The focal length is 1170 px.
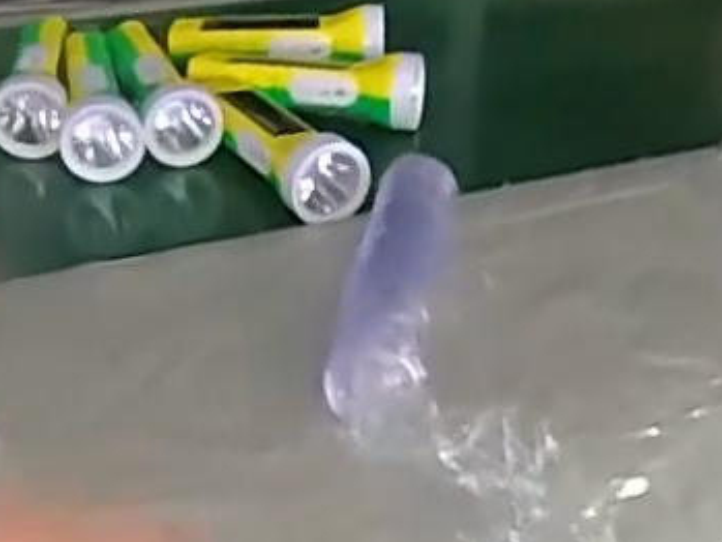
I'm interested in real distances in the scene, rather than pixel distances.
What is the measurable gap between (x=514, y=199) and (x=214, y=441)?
0.290 meters

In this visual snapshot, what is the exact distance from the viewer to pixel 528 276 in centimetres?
66.6

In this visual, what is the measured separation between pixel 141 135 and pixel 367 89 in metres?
0.174

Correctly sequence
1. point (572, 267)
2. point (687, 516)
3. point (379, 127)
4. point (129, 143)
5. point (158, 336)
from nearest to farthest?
point (687, 516) → point (158, 336) → point (572, 267) → point (129, 143) → point (379, 127)

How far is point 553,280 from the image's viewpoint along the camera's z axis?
2.166 ft

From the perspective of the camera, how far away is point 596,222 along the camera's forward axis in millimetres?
718

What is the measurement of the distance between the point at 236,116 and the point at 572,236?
0.231 metres

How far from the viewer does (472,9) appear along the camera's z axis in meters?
1.118

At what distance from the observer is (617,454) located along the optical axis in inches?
20.64

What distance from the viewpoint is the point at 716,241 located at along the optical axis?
719 millimetres

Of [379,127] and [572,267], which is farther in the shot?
[379,127]

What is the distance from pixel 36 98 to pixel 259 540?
0.376 metres

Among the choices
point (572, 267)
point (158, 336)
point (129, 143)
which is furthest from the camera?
point (129, 143)

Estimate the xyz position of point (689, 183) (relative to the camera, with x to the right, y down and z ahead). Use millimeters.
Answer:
(213, -57, 780)

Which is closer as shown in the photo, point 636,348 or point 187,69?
point 636,348

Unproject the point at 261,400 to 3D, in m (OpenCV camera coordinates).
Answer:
(-0.046, 0.060, 0.547)

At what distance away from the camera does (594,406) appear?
0.560 metres

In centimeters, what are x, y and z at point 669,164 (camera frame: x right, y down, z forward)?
(20.6, -7.2, 80.2)

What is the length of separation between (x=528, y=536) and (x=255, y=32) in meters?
0.526

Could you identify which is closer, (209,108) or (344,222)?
(344,222)

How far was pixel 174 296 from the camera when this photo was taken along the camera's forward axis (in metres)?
0.624

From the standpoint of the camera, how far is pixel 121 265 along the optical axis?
642 mm

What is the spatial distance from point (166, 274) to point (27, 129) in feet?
0.620
